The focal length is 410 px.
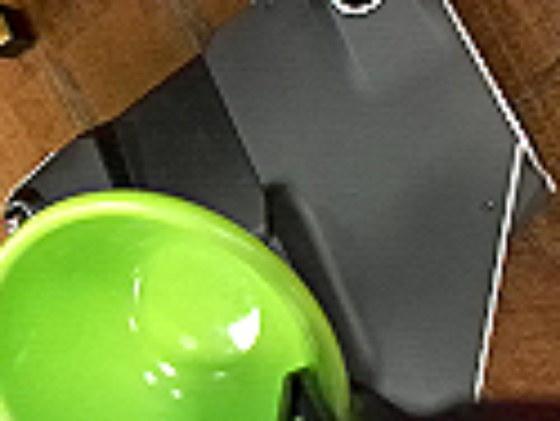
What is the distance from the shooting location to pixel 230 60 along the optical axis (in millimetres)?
432

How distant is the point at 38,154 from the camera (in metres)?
0.907

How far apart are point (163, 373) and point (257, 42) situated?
0.354 meters

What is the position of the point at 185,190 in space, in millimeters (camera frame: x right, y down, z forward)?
(-118, -25, 500)

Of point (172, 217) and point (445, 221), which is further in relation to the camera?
point (445, 221)

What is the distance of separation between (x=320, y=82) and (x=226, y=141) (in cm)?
13.3

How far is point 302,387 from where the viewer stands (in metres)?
0.131

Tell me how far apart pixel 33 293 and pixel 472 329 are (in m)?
0.354

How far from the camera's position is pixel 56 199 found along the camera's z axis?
1.813 ft

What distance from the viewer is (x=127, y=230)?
0.141 m

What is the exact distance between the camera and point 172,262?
0.156 m

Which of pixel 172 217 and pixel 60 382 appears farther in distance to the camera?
pixel 60 382

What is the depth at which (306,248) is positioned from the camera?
0.407 metres

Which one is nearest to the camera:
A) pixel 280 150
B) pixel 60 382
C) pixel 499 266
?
pixel 60 382

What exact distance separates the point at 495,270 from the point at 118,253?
1.080 ft

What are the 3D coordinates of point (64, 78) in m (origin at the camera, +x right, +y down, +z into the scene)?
(-0.459, -0.283, 0.841)

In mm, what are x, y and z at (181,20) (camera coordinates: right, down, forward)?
(-183, -354, 741)

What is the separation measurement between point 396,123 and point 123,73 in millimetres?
623

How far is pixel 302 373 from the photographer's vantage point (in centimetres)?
13.7

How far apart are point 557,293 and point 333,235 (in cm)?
46.5

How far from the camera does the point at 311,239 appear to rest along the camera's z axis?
16.00 inches

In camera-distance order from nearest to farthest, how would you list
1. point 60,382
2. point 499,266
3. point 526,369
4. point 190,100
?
1. point 60,382
2. point 499,266
3. point 190,100
4. point 526,369

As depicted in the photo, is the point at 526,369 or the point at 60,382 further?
the point at 526,369
